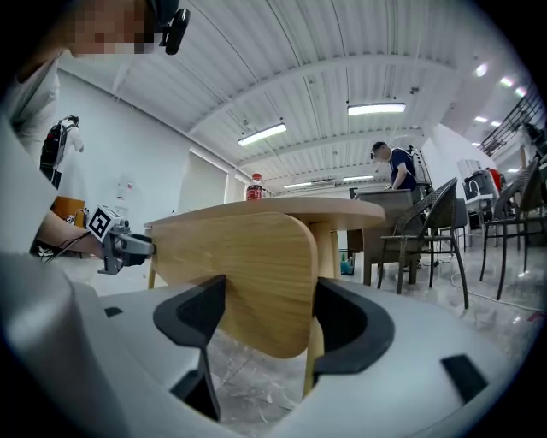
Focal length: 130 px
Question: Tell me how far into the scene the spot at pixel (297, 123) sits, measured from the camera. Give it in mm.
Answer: Looks like 2597 mm.

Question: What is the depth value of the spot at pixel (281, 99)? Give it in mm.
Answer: Close to 1996 mm.

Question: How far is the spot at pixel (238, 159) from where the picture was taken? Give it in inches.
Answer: It's roughly 161.4 in from the lens.

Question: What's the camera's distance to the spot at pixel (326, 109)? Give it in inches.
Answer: 84.2 in, roughly.

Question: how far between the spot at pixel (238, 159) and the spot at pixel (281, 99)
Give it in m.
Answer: Around 2.515 m, point to point.

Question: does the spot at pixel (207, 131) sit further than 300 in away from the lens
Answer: No

